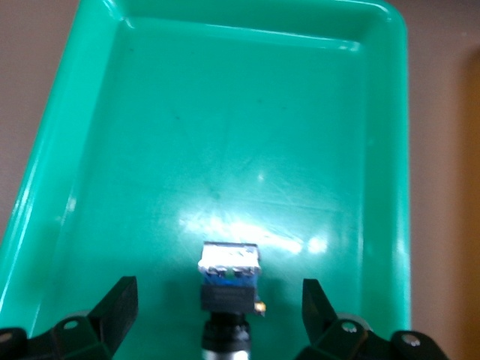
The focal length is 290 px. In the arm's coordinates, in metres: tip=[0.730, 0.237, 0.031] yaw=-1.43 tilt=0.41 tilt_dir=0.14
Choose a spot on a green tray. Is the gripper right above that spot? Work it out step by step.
Green tray: at (214, 120)
Spot straight below the gripper: (223, 286)
Offset right in the image ≈ -0.009 m
Offset up in the image ≈ 0.121 m
Image right, in the arm's axes = (cos(yaw), sin(yaw)) = (cos(-1.43), sin(-1.43)) = (0.140, -0.990)
Image up, in the arm's axes = (-sin(yaw), cos(yaw)) = (0.990, 0.140)
Move = offset right · image right + offset up · image up = -0.009 · (0.140, -0.990) + 0.121 · (0.990, 0.140) = (0.119, 0.026) m
New position = tip + move = (0.730, 0.237) + (0.119, 0.026) = (0.849, 0.263) m
Length of the move = √(0.119² + 0.026²) = 0.122 m
Lined up (within 0.02 m)? 0.122 ≥ 0.02, so no
